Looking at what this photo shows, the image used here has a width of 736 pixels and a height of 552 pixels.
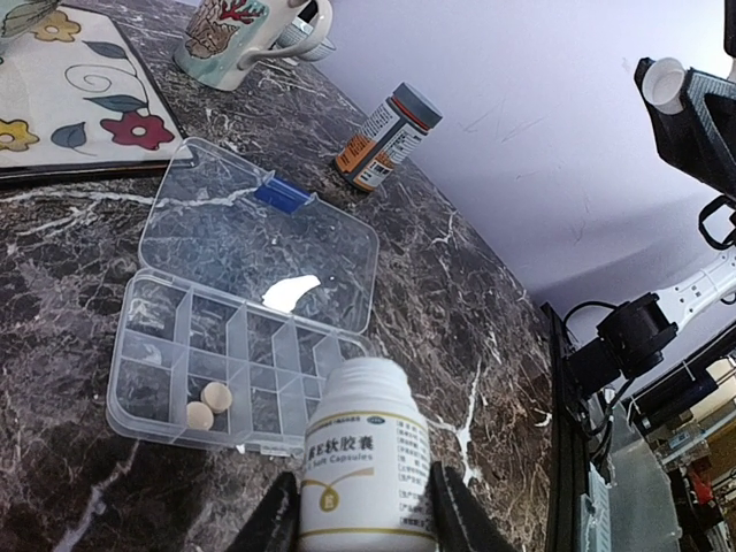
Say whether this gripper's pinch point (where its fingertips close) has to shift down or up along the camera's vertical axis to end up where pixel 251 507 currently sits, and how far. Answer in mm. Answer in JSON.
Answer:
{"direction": "down", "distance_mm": 32}

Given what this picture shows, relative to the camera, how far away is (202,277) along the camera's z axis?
18.4 cm

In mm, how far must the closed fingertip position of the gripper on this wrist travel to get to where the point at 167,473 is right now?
74

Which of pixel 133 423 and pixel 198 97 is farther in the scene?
pixel 198 97

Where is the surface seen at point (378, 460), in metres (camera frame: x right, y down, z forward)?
(0.005, 0.040, 0.080)

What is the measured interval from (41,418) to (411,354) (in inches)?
8.67

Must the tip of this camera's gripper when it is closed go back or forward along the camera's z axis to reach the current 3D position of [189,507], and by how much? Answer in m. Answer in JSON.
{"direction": "forward", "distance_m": 0.019}

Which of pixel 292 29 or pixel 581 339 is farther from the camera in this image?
pixel 581 339

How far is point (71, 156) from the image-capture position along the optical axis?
0.475ft

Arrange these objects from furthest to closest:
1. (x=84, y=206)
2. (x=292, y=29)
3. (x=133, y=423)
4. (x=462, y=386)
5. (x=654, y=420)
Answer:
(x=654, y=420) → (x=292, y=29) → (x=462, y=386) → (x=84, y=206) → (x=133, y=423)

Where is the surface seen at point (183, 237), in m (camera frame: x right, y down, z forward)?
(-0.091, -0.021, 0.191)

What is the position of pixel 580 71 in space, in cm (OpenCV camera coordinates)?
(36.8, -34.1, 52.2)

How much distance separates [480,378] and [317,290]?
16.2 centimetres

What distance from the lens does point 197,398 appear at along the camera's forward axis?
0.138 metres

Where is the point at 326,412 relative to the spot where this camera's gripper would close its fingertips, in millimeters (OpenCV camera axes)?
(-10, -20, 2)

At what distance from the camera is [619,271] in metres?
0.592

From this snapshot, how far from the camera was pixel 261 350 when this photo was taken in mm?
172

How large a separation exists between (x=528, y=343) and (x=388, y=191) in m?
0.249

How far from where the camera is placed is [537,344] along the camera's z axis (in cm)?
47.0

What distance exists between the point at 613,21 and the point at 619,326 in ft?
1.645

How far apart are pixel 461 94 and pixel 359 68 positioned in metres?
0.205

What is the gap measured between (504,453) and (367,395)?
0.731 feet

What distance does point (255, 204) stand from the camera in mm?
253

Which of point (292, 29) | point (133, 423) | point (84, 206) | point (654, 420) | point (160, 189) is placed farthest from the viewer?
point (654, 420)

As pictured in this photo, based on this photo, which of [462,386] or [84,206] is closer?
[84,206]

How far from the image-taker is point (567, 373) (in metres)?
0.447

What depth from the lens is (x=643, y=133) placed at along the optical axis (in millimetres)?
506
